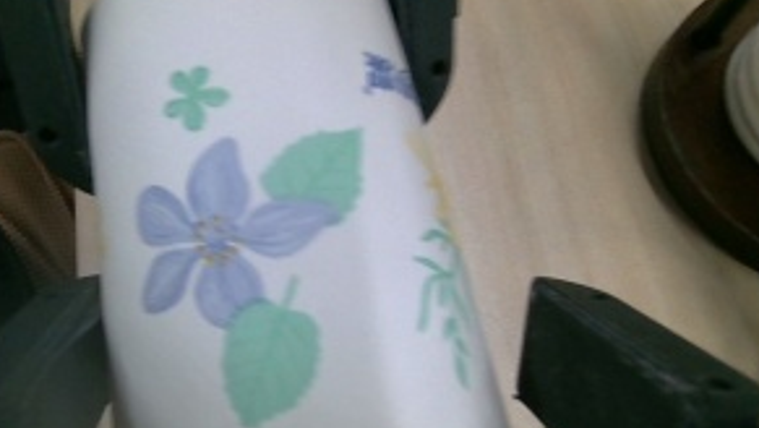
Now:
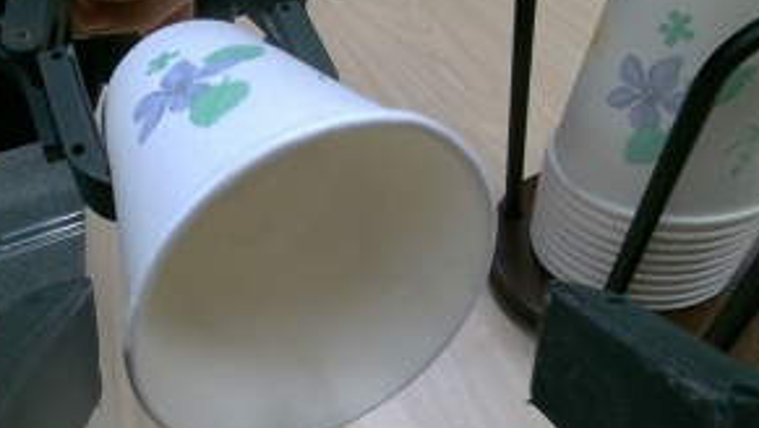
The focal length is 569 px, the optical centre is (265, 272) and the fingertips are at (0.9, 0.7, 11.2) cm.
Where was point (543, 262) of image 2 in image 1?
[736, 123]
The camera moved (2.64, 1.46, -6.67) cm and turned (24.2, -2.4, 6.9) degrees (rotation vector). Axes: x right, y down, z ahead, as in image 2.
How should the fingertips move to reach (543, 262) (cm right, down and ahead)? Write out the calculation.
Same point in image 1: (736, 123)
Lens distortion: small
Without the rotation = (736, 123) rotated by (-24.2, 2.4, -6.9) degrees = (750, 309)
Shift in x = 750 - 543 = 207 px
Pixels from centre = 750 - 265 = 485 px
Depth = (focal length · move right - pixels from centre · move ahead) / shift = (569 · 2.64 - 485 · (-6.67)) / 207 = (1502.16 - (-3234.95)) / 207 = 4737.11 / 207 = 22.9 cm
Right of the camera = (x - centre x) · depth / focal length = (543 - 265) · 22.9 / 569 = 11.2 cm
Down from the camera = (y - centre y) · depth / focal length = (262 - 272) · 22.9 / 569 = -0.4 cm
Offset = (right, down, depth) - fingertips = (11.2, -0.4, 22.9) - (0.9, 0.7, 11.2) = (10.3, -1.1, 11.7) cm
Between the fingers? no
